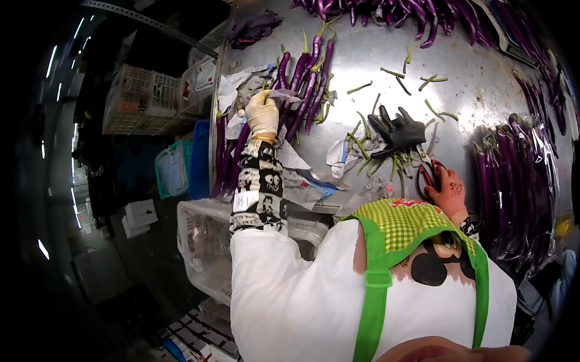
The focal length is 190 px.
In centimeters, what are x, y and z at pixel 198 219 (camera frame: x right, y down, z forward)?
(-40.5, 16.6, 74.2)

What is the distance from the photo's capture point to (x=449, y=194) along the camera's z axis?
0.311m

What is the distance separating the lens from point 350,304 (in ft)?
0.507

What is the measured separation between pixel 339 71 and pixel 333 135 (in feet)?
0.661

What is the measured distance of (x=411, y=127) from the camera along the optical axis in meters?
0.377

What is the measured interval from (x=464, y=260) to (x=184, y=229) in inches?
34.47

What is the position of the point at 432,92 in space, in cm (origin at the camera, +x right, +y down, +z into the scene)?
(39.5, -25.3, 36.5)

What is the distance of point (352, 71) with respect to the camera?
17.96 inches

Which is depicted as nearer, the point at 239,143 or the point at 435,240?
the point at 435,240

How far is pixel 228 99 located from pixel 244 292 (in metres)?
0.598

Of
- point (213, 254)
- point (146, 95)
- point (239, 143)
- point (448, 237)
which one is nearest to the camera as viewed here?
point (448, 237)

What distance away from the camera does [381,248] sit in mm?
197

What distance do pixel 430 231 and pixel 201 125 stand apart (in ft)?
5.050

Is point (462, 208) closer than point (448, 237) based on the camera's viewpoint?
No

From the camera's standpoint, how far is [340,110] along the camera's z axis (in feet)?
1.609

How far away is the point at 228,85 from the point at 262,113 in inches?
12.51

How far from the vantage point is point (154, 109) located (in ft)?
3.535

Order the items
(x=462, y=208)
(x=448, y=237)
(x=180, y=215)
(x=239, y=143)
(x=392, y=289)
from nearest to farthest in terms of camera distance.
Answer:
1. (x=392, y=289)
2. (x=448, y=237)
3. (x=462, y=208)
4. (x=239, y=143)
5. (x=180, y=215)

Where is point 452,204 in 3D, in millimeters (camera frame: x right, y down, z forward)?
(367, 53, 302)

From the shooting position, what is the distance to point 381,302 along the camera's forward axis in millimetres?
139

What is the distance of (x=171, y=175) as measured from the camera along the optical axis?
4.703ft

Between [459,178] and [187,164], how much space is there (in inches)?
61.81

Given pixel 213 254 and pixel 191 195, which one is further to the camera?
pixel 191 195
